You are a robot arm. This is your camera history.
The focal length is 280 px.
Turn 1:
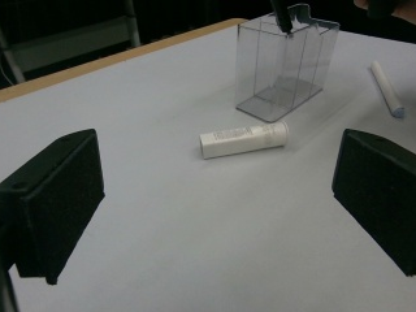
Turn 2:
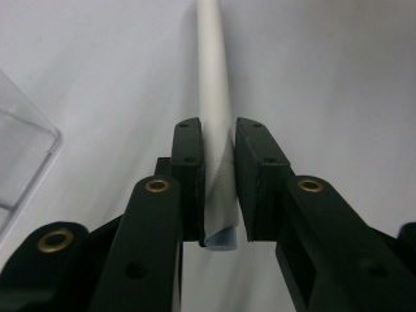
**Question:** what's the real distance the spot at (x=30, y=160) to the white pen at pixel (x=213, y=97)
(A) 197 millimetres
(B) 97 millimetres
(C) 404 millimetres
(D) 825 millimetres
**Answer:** (B)

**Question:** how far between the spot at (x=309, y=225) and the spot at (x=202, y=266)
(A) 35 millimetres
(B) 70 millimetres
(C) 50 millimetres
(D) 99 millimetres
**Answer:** (B)

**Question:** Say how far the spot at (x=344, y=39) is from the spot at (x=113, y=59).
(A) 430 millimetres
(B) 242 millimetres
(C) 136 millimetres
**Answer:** (C)

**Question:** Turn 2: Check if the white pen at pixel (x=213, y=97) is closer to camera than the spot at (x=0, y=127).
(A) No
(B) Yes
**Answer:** (B)

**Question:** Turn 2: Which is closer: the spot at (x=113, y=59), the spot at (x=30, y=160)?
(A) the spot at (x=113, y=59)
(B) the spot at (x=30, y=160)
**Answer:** (B)

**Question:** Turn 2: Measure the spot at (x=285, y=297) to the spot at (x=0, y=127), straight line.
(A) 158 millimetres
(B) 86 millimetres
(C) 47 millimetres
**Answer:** (A)

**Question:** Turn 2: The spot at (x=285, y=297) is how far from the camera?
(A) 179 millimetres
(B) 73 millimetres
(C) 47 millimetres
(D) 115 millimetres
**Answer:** (D)

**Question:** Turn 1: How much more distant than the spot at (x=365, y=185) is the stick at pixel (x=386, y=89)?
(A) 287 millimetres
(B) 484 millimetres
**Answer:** (A)

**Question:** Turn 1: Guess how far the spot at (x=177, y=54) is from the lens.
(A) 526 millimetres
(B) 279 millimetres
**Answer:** (A)

